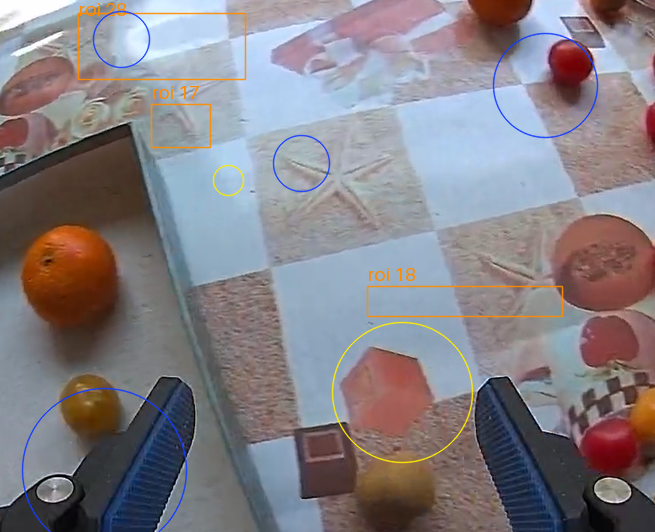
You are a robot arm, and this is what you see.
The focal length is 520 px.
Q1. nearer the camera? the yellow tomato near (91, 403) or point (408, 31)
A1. The yellow tomato near (91, 403).

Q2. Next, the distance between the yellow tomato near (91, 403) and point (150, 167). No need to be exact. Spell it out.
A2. Four inches.

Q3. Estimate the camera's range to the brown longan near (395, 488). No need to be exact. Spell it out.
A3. Six inches.

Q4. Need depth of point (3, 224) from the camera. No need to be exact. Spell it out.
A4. Eight inches.

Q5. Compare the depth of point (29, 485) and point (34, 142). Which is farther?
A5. Point (34, 142).

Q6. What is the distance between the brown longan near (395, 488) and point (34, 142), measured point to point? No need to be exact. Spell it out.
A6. Nine inches.

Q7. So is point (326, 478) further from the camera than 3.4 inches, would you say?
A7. Yes.

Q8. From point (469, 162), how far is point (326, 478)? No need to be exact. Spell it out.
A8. Five inches.

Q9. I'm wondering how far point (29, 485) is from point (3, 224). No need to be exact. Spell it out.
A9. Four inches.

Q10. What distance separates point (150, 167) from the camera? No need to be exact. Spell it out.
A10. Seven inches.

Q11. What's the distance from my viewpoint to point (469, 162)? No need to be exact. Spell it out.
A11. Eight inches.

